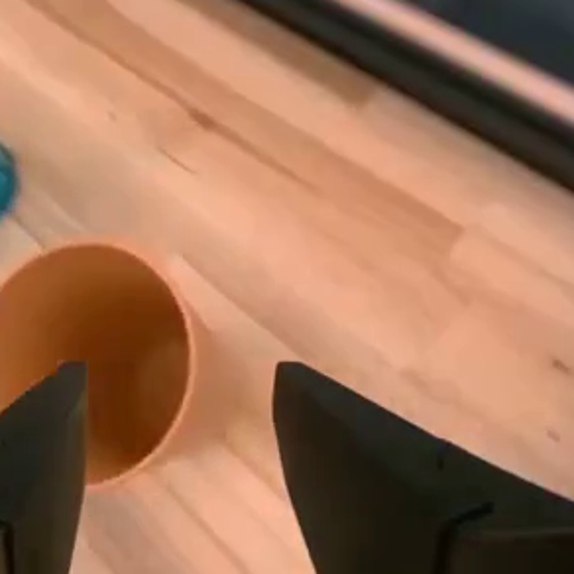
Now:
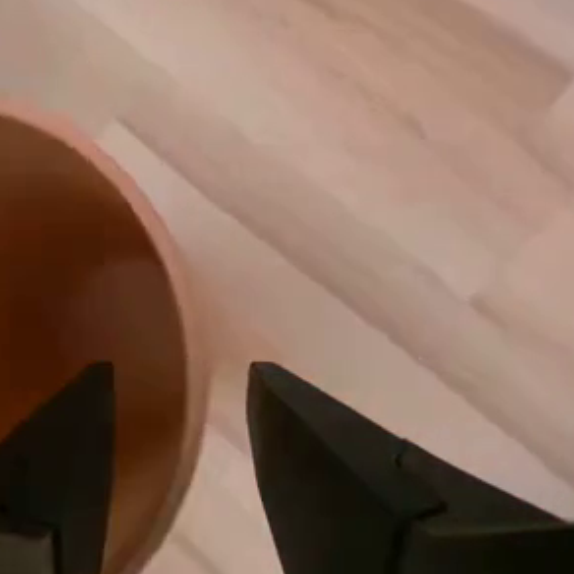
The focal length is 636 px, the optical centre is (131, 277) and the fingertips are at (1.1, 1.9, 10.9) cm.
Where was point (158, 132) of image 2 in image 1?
[206, 264]
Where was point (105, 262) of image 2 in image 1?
[162, 344]
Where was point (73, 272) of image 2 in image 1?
[148, 348]
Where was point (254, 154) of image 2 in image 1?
[268, 279]
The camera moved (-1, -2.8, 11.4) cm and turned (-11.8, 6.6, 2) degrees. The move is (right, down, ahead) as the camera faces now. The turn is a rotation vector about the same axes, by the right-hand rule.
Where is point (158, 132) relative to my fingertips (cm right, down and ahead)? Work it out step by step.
Same point in image 1: (206, 264)
Lens distortion: small
Without the rotation = (206, 264) rotated by (11.8, -6.6, -2) degrees = (130, 130)
Shift in x = 130 - 158 = -28 px
Pixels from centre = 130 - 131 = -1 px
Depth = (focal length * move right - pixels from centre * move ahead) / shift = (636 * (-1) - (-1) * 11.4) / (-28) = (-636 - (-11.4)) / (-28) = -624.6 / (-28) = 22.3 cm
Right of the camera = (x - centre x) * depth / focal length = (158 - 131) * 22.3 / 636 = 0.9 cm
Down from the camera = (y - centre y) * depth / focal length = (132 - 277) * 22.3 / 636 = -5.1 cm
From the fingertips = (right, down, depth) - fingertips = (0.9, -5.1, 22.3) - (1.1, 1.9, 10.9) = (-0.2, -7.0, 11.4) cm
Between the fingers? no
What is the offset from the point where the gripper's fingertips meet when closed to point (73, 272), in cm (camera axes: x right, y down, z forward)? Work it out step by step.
Same point in image 1: (148, 348)
Lens distortion: small
Without the rotation = (148, 348) rotated by (11.8, -6.6, -2) degrees = (75, 217)
Shift in y = 217 - 272 = -55 px
Pixels from centre = 217 - 277 = -60 px
Depth = (focal length * move down - pixels from centre * move ahead) / shift = (636 * (-2.8) - (-60) * 11.4) / (-55) = (-1780.8 - (-684)) / (-55) = -1096.8 / (-55) = 19.9 cm
Right of the camera = (x - centre x) * depth / focal length = (73 - 131) * 19.9 / 636 = -1.8 cm
Down from the camera = (y - centre y) * depth / focal length = (272 - 277) * 19.9 / 636 = -0.2 cm
From the fingertips = (right, down, depth) - fingertips = (-1.8, -0.2, 19.9) - (1.1, 1.9, 10.9) = (-2.9, -2.1, 9.0) cm
Between the fingers? no
